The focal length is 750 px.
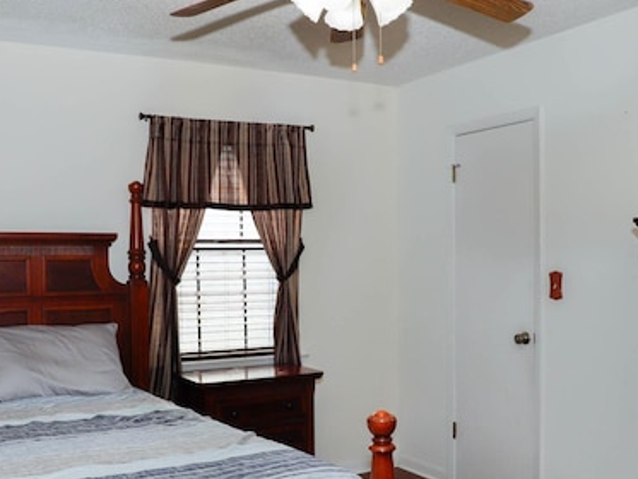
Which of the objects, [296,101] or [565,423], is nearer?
[565,423]

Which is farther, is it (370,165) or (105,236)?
(370,165)

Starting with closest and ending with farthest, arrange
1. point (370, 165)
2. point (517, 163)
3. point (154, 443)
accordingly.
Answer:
point (154, 443) → point (517, 163) → point (370, 165)

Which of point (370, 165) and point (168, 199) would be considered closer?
point (168, 199)

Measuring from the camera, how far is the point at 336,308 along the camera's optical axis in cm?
496

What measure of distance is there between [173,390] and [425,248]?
1857 millimetres

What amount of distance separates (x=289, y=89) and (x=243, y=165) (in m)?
0.63

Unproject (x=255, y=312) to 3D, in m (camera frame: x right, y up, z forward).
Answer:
(-0.40, -0.46, 4.70)

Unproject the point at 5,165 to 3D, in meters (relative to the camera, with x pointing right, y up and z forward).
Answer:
(-1.66, 0.39, 3.99)

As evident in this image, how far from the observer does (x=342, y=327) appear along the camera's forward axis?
4.98m

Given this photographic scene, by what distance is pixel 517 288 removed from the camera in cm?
424

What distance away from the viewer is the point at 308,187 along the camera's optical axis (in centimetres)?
481

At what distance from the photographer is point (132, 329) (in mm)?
4089

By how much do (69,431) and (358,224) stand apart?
272cm

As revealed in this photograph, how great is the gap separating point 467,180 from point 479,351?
1.03m

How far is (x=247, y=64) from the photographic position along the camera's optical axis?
4.59 meters

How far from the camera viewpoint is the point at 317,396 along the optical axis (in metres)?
4.84

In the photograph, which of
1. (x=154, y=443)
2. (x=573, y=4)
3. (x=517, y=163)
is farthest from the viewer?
(x=517, y=163)

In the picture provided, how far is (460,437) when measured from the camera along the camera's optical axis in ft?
15.1

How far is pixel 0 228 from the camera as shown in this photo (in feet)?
13.0

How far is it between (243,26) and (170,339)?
1.77 meters

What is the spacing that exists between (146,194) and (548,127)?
224 cm

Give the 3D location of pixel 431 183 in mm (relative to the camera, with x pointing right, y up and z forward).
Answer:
(726, 356, 4893)
